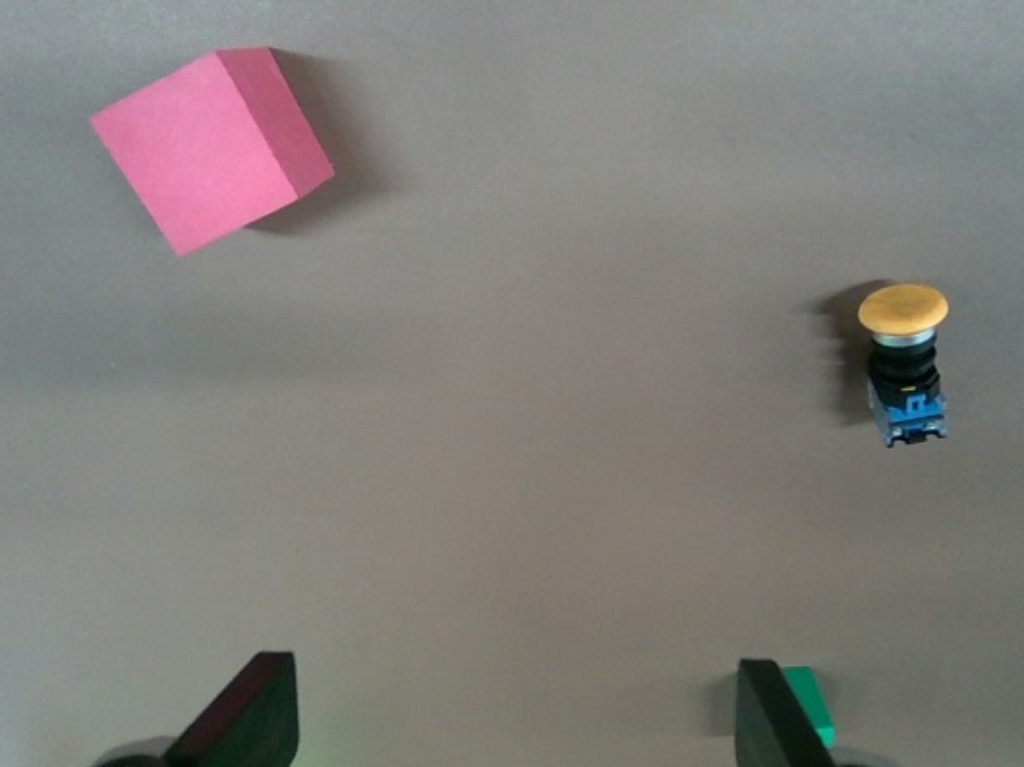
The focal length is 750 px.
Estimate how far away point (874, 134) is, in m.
0.344
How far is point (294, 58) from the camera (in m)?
0.327
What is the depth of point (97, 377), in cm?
39.7
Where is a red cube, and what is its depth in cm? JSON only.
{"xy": [213, 147], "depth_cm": 28.7}
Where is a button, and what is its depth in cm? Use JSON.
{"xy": [905, 362], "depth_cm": 35.7}
